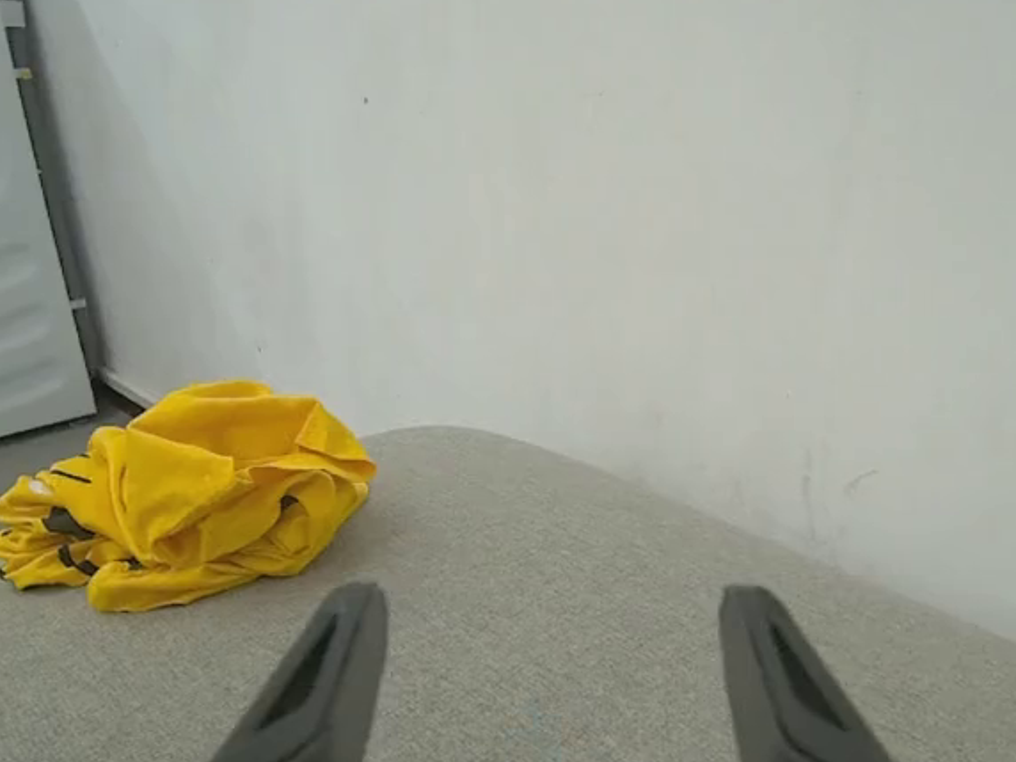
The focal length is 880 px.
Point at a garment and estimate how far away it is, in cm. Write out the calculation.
Pixel: (210, 494)
Edges: (154, 407), (206, 595)
Size in the image = √((206 − 154)² + (595 − 407)²) = 195 px
Actual size ≈ 9.3 cm
Distance from the camera = focal length × actual size ÷ size in the image = 880 × 9.3 ÷ 195 = 42.0 cm
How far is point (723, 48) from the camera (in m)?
0.564
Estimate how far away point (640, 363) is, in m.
0.708
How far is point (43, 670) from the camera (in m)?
0.384
